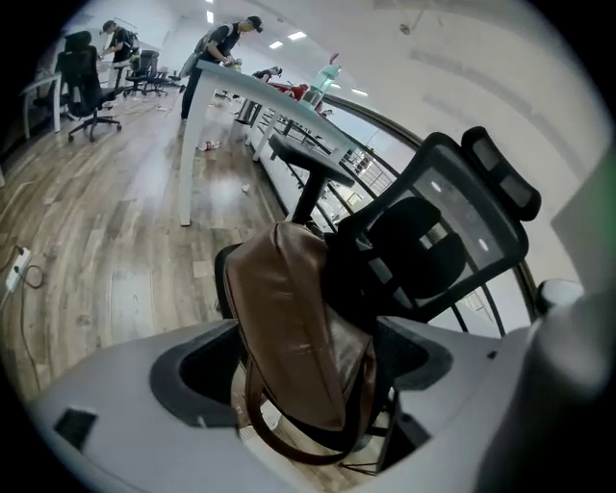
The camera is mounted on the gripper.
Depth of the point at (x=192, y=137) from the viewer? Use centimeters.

35.5 cm

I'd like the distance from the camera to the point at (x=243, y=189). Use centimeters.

108.1 cm

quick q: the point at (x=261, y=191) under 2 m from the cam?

Yes

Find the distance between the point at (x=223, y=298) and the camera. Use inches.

8.9 in

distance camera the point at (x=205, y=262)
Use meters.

0.613 m

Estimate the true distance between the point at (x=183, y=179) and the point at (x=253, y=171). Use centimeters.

101.8 cm

